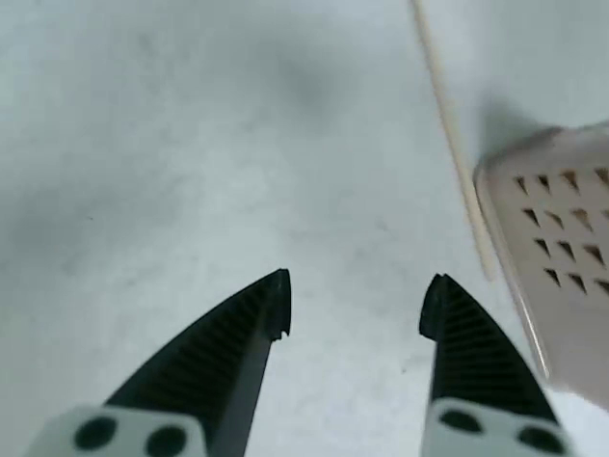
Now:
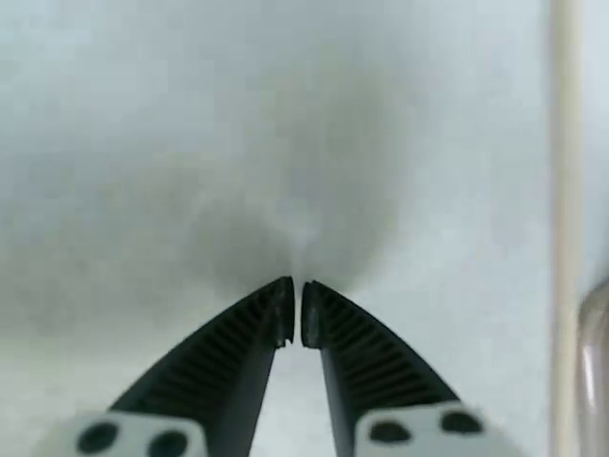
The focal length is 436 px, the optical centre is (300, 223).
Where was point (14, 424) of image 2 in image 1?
[156, 293]
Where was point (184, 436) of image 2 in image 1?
on the gripper
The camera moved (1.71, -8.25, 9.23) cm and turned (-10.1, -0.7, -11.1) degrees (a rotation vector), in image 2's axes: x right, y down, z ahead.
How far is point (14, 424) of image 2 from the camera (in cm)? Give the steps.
In image 1: (156, 293)
Lens distortion: small
Without the rotation = (156, 293) rotated by (10.1, 0.7, 11.1) degrees = (160, 188)
Parallax in y = 188 - 424 = -236 px
Pixels from centre = 188 - 223 = -35 px
Depth = (focal length * move down - pixels from centre * move ahead) / parallax = (436 * (-8.25) - (-35) * 9.23) / (-236) = (-3597 - (-323.05)) / (-236) = -3273.95 / (-236) = 13.9 cm
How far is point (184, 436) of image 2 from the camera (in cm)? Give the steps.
In image 1: it moves with the camera, so can't triangulate
Depth by eye ~ 7.5 cm
